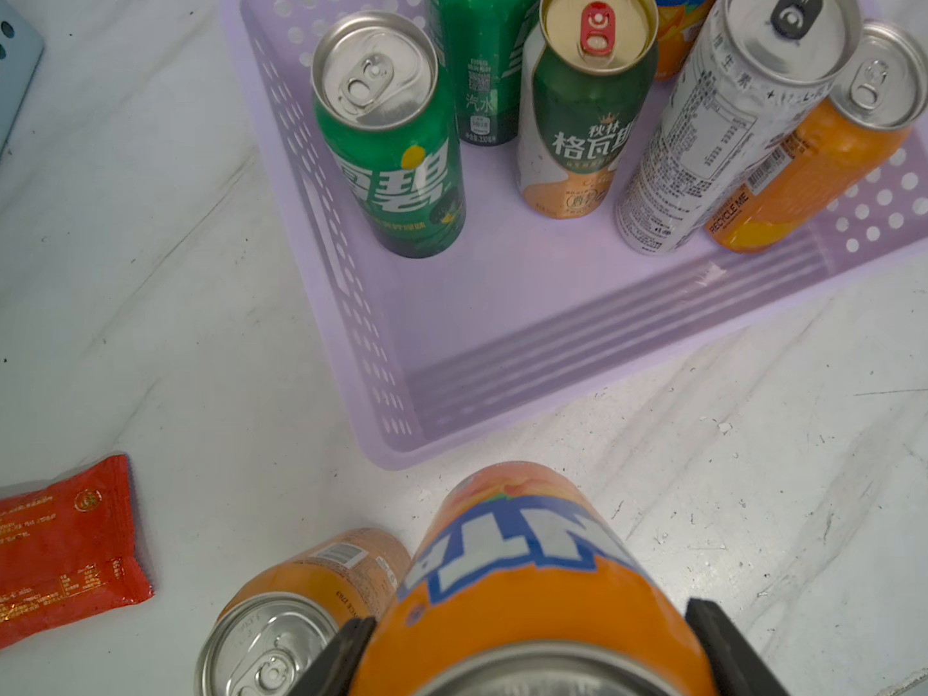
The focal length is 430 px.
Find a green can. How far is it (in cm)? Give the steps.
Pixel: (386, 121)
Endpoints: (333, 155), (453, 113)
Apparent size = sqrt((453 - 333)**2 + (155 - 113)**2) = 127 px
Actual size ~ 5.6 cm
Depth = focal length * actual size / apparent size = 430 * 5.6 / 127 = 19.0 cm
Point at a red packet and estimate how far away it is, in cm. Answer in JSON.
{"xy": [43, 550], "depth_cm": 24.2}
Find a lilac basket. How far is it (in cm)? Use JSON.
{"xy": [467, 339], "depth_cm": 28.4}
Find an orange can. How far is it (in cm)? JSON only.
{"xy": [858, 127], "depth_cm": 19.1}
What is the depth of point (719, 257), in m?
0.30
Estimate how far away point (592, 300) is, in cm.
29.2
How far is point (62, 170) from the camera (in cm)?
28.7
